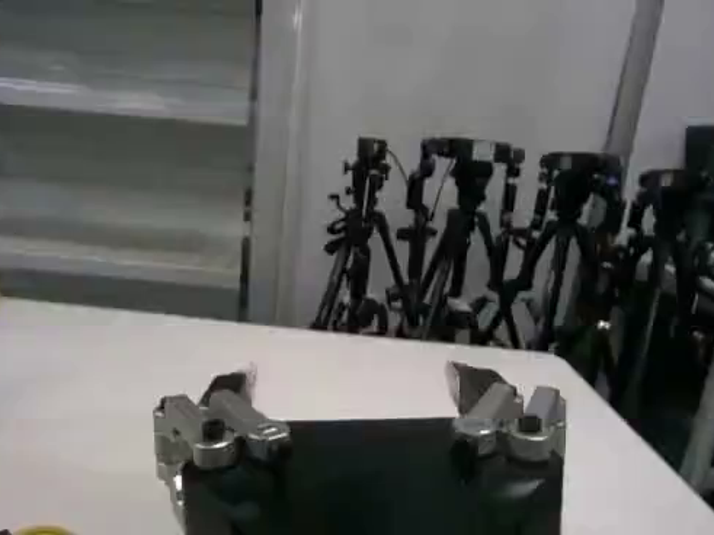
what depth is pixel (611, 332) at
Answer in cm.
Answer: About 117.3 cm
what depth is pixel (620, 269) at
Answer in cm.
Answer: About 123.3 cm
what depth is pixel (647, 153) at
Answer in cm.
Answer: About 160.8 cm
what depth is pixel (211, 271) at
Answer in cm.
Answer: About 106.6 cm
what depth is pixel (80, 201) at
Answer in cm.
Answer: About 140.2 cm
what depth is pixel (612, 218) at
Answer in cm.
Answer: About 112.0 cm
